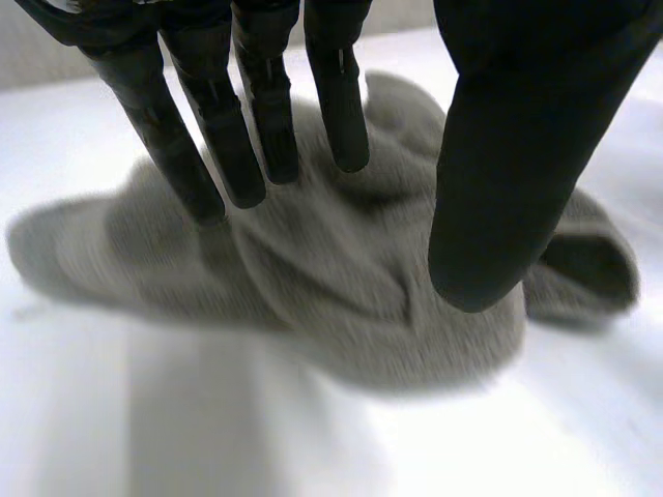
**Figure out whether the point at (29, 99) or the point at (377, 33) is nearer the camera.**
The point at (29, 99) is nearer the lens.

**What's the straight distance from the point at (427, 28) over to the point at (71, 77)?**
~68.4 centimetres

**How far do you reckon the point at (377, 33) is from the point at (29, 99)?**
Around 62.9 centimetres, point to point.

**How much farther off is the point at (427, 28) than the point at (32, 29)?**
24.0 centimetres, approximately.

